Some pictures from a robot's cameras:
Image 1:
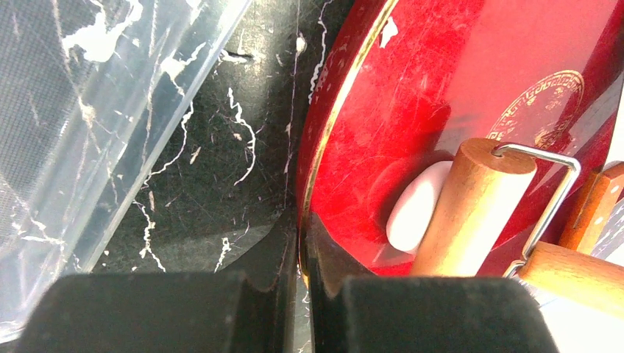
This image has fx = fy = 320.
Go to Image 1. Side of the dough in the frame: right.
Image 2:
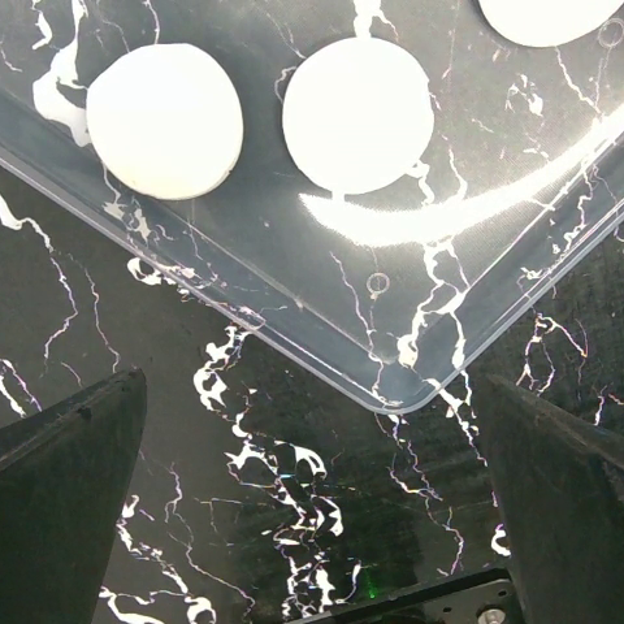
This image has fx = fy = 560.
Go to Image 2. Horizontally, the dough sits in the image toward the left.
